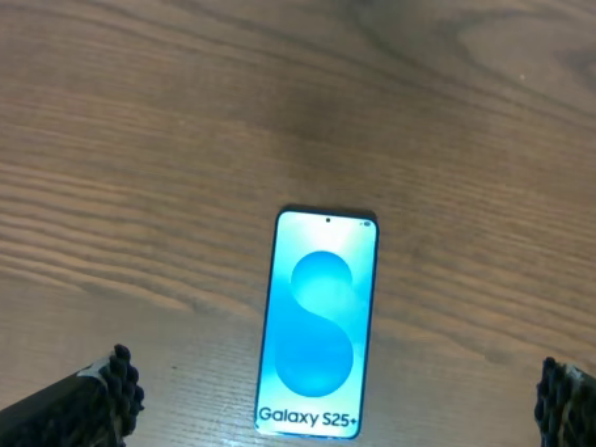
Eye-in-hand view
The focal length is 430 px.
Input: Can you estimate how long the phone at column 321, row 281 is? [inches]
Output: In real life, the phone at column 321, row 281 is about 6.3 inches long.
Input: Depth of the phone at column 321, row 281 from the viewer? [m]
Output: The phone at column 321, row 281 appears at a camera distance of 0.307 metres.
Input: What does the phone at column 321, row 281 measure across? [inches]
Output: The width across the phone at column 321, row 281 works out to 3.0 inches.
